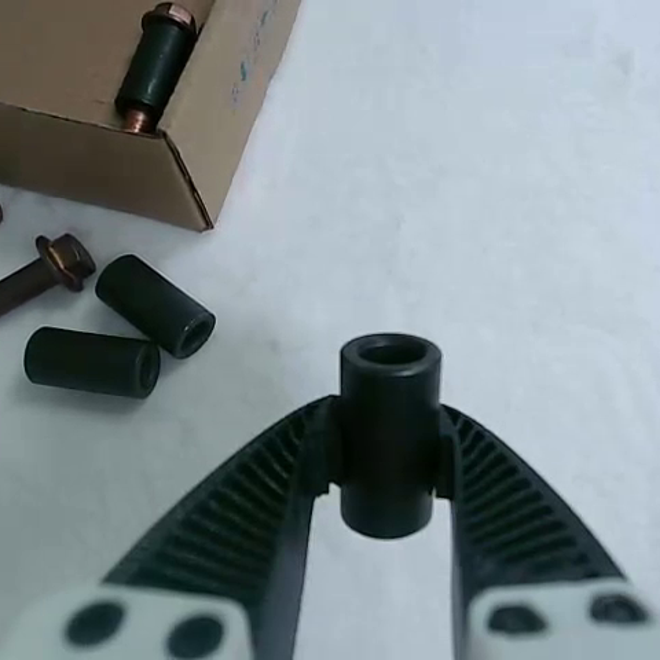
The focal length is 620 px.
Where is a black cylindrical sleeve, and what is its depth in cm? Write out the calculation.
Position in the image: (388, 413)
Edge pixels: (384, 537), (391, 335)
Size in pixels = √((391 − 384)² + (537 − 335)²) = 202 px
Real size ≈ 4.2 cm
Depth = focal length × real size / size in pixels = 620 × 4.2 / 202 = 12.9 cm
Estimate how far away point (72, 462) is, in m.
0.19
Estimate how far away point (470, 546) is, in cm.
8.8
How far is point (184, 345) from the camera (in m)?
0.20
